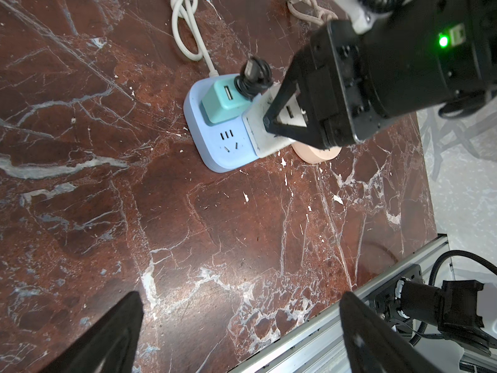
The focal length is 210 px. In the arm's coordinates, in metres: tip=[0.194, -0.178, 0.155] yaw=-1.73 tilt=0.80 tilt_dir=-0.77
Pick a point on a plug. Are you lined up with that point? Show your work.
Plug: at (225, 104)
Going straight down, the gripper lands at: (169, 258)
Offset right in the picture ≈ 0.027 m
Offset up in the picture ≈ 0.135 m
Picture right, in the arm's axes = (cos(yaw), sin(yaw)) = (cos(-1.73), sin(-1.73)) = (-0.159, -0.987)
Picture up, in the arm's axes = (-sin(yaw), cos(yaw)) = (0.987, -0.159)
Move = offset right × picture right + offset up × picture up = 0.027 × (-0.159, -0.987) + 0.135 × (0.987, -0.159) = (0.129, -0.048) m
Target = tip + move = (0.194, -0.178) + (0.129, -0.048) = (0.323, -0.226) m
Distance to move = √(0.129² + (-0.048)²) = 0.138 m
Lined up (within 0.02 m)? 0.138 ≥ 0.02, so no
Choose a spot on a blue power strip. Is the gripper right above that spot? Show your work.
Blue power strip: at (223, 143)
Going straight down, the gripper lands at: (169, 258)
Offset right in the picture ≈ 0.044 m
Offset up in the picture ≈ 0.115 m
Picture right, in the arm's axes = (cos(yaw), sin(yaw)) = (cos(-1.73), sin(-1.73)) = (-0.159, -0.987)
Picture up, in the arm's axes = (-sin(yaw), cos(yaw)) = (0.987, -0.159)
Move = offset right × picture right + offset up × picture up = 0.044 × (-0.159, -0.987) + 0.115 × (0.987, -0.159) = (0.107, -0.062) m
Target = tip + move = (0.194, -0.178) + (0.107, -0.062) = (0.301, -0.240) m
Distance to move = √(0.107² + (-0.062)²) = 0.124 m
Lined up (within 0.02 m)? 0.124 ≥ 0.02, so no
